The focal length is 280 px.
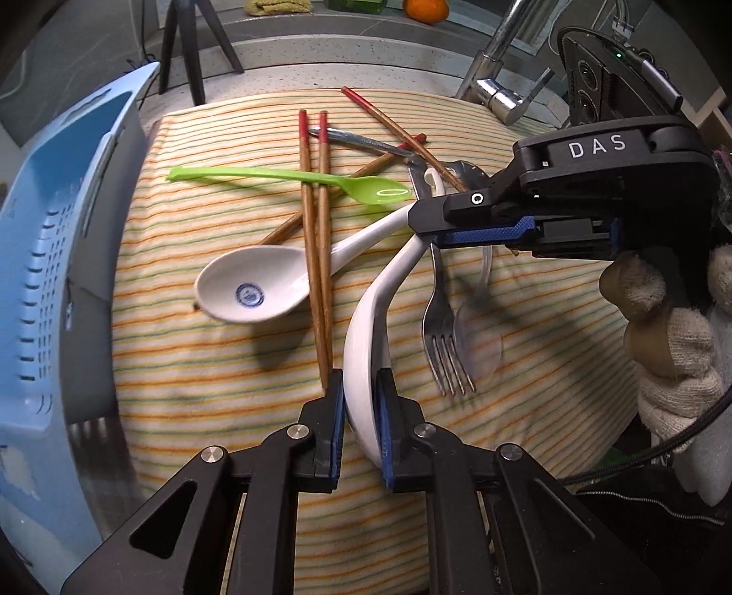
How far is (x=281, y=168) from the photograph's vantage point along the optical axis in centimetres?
17.6

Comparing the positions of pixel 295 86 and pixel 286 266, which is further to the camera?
pixel 295 86

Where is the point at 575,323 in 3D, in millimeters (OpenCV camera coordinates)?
(172, 15, 178)

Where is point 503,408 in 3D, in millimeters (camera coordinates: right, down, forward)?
(87, 63, 148)

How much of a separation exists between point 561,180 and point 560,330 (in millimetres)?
151

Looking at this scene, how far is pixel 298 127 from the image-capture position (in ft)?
0.62

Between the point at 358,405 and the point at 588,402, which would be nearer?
the point at 358,405

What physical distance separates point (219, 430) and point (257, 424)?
2.1 centimetres

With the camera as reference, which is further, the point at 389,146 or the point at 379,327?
the point at 389,146

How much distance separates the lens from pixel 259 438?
0.398 feet

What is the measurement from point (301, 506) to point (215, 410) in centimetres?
6.6

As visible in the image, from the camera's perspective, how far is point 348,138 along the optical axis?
0.19m

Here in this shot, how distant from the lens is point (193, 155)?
167 mm

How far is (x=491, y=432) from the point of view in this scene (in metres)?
0.14

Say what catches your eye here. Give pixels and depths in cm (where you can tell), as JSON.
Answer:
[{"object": "pale blue perforated plastic basket", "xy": [59, 256]}, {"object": "striped yellow towel", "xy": [219, 402], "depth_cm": 12.3}, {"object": "steel fork", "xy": [439, 334], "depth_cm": 15.8}, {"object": "plain white ceramic soup spoon", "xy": [366, 348], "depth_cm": 11.0}, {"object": "clear plastic spoon", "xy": [481, 339]}, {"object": "blue emblem", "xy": [247, 289], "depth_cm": 13.4}]

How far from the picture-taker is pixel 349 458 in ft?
0.41

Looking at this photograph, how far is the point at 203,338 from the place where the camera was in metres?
0.13

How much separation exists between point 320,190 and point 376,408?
12.8cm
